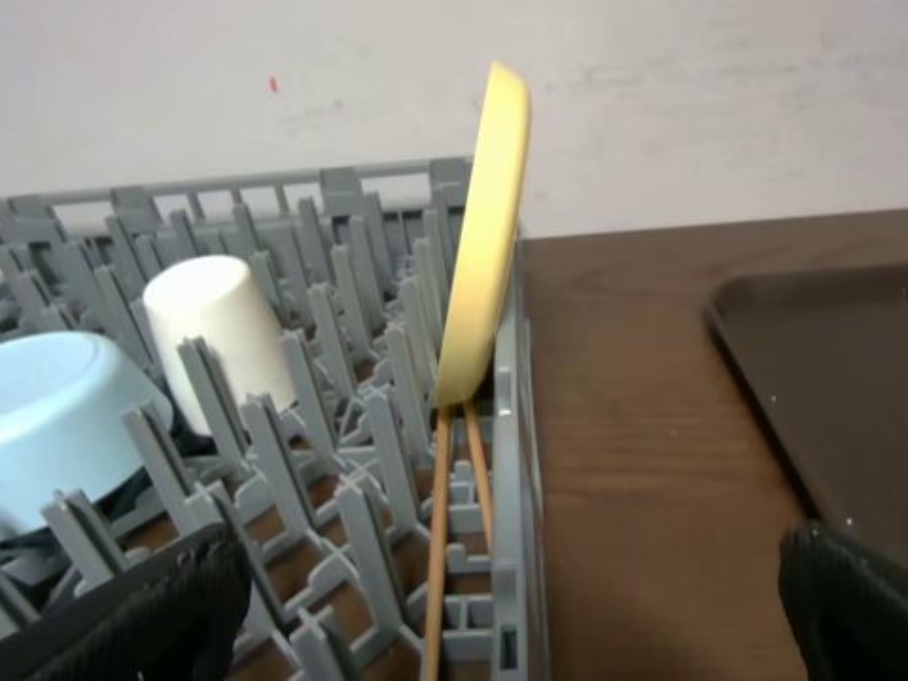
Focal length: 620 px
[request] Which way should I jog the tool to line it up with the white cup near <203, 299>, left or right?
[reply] left
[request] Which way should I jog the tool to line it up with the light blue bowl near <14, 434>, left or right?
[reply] left
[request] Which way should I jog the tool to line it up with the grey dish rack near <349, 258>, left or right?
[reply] left
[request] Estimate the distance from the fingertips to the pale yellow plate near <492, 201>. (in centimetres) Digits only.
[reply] 17.9
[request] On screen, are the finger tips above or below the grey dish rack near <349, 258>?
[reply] below
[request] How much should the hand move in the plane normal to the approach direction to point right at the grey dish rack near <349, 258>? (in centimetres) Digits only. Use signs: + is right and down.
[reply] -10.3, 5.6
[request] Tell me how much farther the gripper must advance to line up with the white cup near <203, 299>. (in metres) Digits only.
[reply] 0.226
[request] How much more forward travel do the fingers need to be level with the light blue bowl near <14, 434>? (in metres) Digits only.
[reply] 0.140
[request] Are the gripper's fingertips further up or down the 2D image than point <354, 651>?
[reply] up
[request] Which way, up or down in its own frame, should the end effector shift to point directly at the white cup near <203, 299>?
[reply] down
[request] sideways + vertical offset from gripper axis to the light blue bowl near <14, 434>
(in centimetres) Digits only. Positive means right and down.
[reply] -20.6, 7.5
